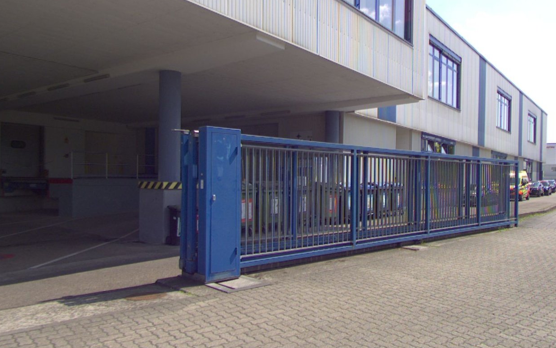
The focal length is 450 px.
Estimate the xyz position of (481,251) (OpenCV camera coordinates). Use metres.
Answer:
(4.15, 1.53, 9.01)

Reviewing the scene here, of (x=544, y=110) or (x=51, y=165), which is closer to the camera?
(x=51, y=165)

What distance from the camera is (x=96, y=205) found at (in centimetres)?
1749

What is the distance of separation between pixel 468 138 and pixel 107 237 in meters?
25.6

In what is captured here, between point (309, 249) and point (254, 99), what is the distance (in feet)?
34.0

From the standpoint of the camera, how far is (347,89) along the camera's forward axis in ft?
49.4

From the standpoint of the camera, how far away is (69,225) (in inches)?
579

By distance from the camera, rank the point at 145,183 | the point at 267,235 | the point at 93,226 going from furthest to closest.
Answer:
the point at 93,226, the point at 145,183, the point at 267,235

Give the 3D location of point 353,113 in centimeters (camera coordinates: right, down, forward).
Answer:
(312, -239, 1845)

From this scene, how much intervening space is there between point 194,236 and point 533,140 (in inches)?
2145

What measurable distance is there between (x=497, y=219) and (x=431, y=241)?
3954mm

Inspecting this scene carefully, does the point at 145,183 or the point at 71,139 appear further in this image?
the point at 71,139

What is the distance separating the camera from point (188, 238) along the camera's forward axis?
6.39 meters

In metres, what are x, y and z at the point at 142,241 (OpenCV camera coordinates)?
(-3.41, 1.65, 11.26)

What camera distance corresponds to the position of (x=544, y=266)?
778 centimetres

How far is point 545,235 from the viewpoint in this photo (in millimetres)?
11902

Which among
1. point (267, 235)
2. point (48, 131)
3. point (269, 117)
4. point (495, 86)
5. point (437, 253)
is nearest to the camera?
point (267, 235)

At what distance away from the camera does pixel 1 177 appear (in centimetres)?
2121

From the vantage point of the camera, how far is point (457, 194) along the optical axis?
36.8 ft

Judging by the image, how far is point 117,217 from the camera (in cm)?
1664

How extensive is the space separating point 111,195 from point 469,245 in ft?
45.0

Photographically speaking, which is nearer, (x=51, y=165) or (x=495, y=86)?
(x=51, y=165)

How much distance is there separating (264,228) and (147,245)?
4.65 meters
